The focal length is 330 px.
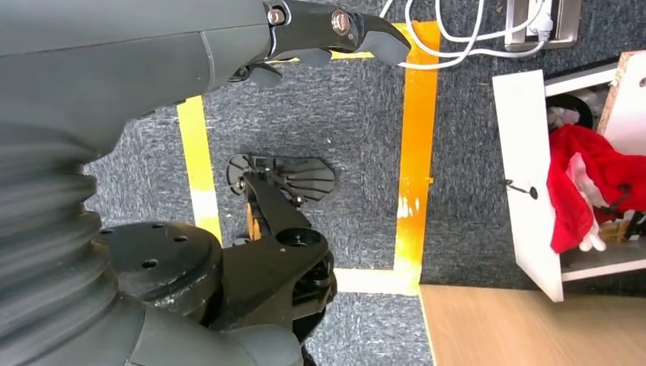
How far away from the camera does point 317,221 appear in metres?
1.026

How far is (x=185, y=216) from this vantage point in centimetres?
104.3

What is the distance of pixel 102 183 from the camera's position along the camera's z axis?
1.016 metres

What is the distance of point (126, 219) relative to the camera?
41.46 inches

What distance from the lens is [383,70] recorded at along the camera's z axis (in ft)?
2.893
